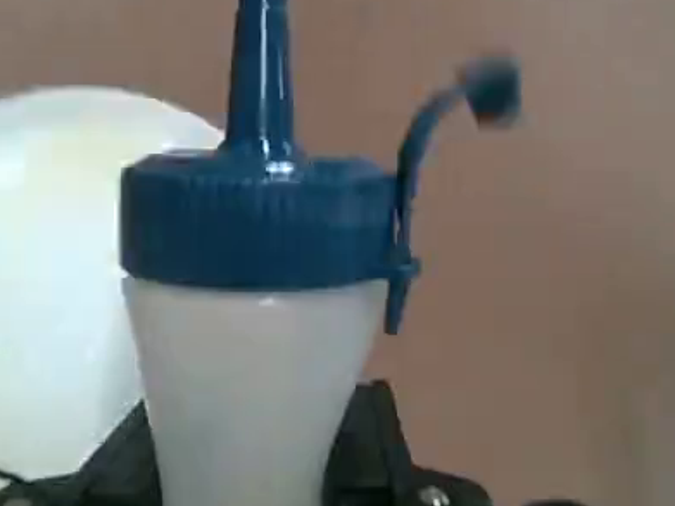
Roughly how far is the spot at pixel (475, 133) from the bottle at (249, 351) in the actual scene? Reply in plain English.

distance from the spot at pixel (475, 133) to the bottle at (249, 351) is roughly 337mm

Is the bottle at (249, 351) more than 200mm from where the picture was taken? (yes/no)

No.

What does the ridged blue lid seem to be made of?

The ridged blue lid seems to be made of plastic.

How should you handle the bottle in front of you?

Hold it upright by its body with a gentle grip, so that nothing inside is squeezed out through the nozzle.

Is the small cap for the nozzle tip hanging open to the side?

Yes, the small tip cap is off the nozzle and sticks out on its strap to the right.

